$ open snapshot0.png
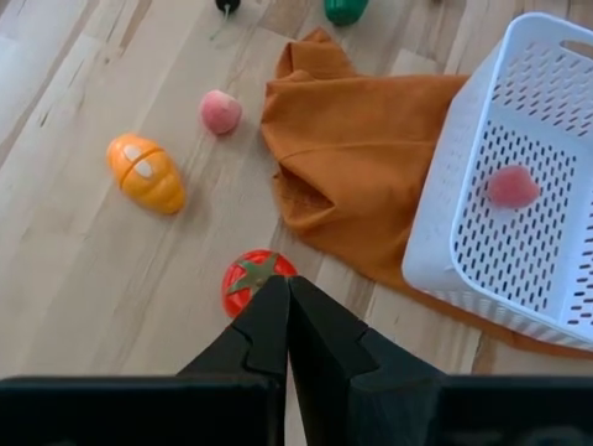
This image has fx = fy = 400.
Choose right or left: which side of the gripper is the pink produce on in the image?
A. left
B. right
B

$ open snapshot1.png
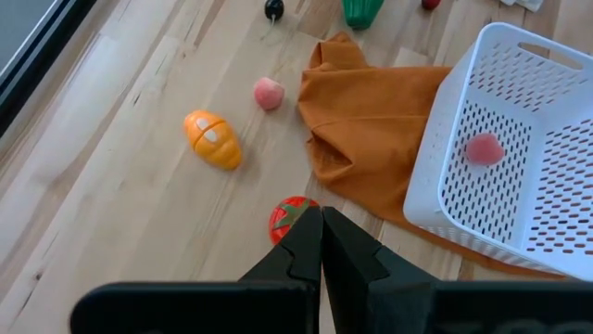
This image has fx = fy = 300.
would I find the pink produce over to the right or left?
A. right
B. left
A

